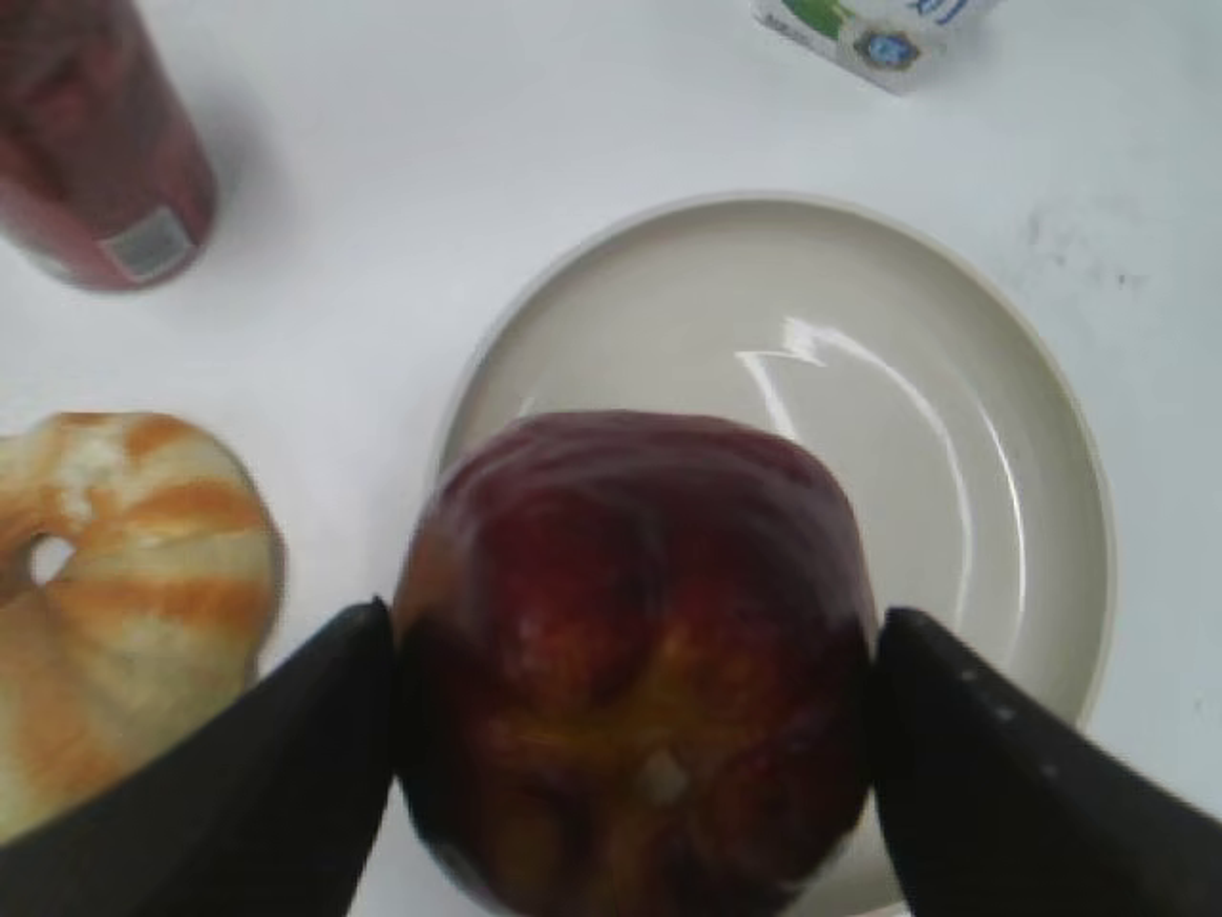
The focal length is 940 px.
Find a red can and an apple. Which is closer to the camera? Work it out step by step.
Red can: at (86, 144), depth ≈ 19.6 cm
Apple: at (632, 631), depth ≈ 9.3 cm
Comparison: 9.3 < 19.6
Closer to the camera: apple
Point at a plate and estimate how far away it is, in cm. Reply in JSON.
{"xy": [917, 440], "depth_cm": 30.0}
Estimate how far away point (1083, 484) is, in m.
0.294
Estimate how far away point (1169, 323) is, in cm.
33.2
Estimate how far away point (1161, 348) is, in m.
0.329
